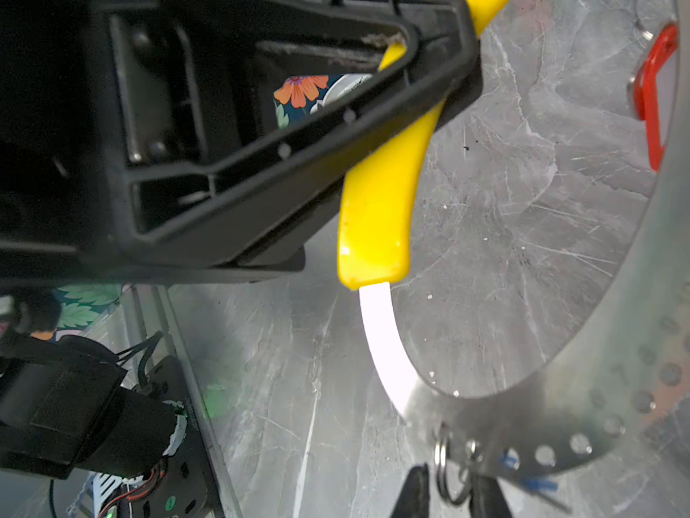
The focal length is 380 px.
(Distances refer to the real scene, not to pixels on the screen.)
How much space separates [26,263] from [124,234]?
0.78 inches

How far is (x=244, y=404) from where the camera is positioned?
1.320 ft

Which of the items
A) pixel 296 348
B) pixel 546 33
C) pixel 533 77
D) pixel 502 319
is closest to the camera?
pixel 502 319

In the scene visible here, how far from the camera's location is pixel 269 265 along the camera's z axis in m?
0.119

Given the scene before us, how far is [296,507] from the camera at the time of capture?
30.7 centimetres

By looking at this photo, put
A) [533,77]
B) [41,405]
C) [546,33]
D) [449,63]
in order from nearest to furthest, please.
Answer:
[449,63]
[41,405]
[533,77]
[546,33]

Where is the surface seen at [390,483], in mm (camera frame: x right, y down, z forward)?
(34, 150, 270)

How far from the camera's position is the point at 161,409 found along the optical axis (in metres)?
0.408

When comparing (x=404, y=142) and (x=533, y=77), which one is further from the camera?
(x=533, y=77)

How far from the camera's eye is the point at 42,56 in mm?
89

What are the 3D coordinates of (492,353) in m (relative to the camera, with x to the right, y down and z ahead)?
(0.113, 0.069, 0.274)

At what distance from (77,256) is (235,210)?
3.1cm

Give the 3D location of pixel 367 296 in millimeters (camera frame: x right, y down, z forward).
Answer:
(6, 8, 92)

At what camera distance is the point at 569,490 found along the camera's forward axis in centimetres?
19.8

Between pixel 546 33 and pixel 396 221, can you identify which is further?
pixel 546 33

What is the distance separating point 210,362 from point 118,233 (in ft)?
1.357

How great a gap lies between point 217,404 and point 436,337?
0.239 meters

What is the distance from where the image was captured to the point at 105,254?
0.086 m

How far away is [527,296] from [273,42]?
0.832 feet

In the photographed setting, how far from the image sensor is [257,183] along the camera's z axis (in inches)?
3.20

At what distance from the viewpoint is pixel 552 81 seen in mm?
409

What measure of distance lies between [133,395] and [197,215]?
367mm

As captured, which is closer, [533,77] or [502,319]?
[502,319]
